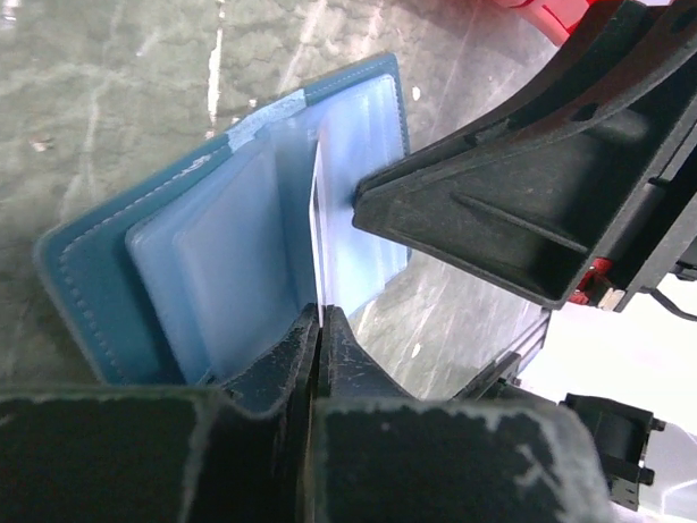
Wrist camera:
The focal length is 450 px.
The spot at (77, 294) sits 10.0 cm from the camera.
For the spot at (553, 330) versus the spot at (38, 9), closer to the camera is the spot at (38, 9).
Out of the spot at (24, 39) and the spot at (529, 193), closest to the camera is the spot at (24, 39).
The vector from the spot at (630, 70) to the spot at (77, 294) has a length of 16.3 cm.
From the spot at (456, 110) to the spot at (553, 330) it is 56.3 cm.
